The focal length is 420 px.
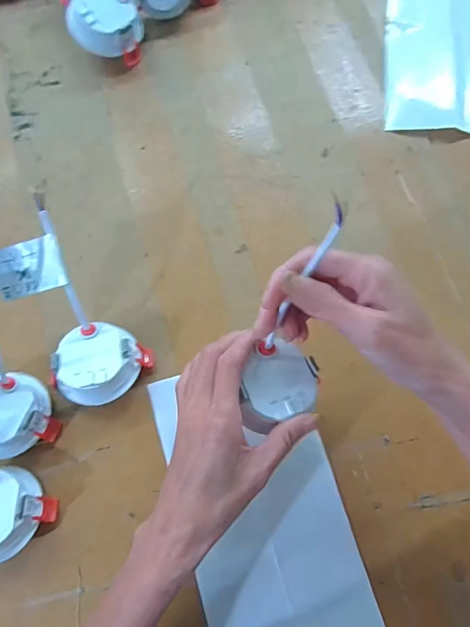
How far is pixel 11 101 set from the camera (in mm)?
459

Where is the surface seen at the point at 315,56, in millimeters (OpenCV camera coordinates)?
(85, -271, 472)

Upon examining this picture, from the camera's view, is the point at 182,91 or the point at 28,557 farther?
the point at 182,91

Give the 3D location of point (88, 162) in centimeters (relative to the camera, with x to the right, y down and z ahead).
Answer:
(-14.7, -15.0, 43.5)

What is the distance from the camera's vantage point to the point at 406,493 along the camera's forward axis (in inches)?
13.43

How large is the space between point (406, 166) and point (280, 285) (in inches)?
10.18

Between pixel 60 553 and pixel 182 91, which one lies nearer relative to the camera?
pixel 60 553

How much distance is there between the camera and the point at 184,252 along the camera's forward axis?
0.407 meters

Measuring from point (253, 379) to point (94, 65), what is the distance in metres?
0.389

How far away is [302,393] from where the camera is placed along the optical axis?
0.964ft

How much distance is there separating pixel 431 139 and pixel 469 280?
0.497 feet

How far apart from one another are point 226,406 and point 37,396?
7.14 inches

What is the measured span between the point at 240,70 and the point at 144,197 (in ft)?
0.572

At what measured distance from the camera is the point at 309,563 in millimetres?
324

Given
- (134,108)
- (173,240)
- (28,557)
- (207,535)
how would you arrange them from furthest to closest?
1. (134,108)
2. (173,240)
3. (28,557)
4. (207,535)

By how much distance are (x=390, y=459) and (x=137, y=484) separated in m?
0.213

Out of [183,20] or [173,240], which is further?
[183,20]

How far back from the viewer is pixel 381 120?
0.448m

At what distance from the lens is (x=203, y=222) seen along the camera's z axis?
41.7 centimetres

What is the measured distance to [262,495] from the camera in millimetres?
338

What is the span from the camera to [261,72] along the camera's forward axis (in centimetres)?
46.4

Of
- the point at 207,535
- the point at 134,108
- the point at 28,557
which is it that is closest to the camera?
the point at 207,535

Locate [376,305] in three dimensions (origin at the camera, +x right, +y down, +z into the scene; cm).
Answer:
(8.5, -0.4, 25.7)
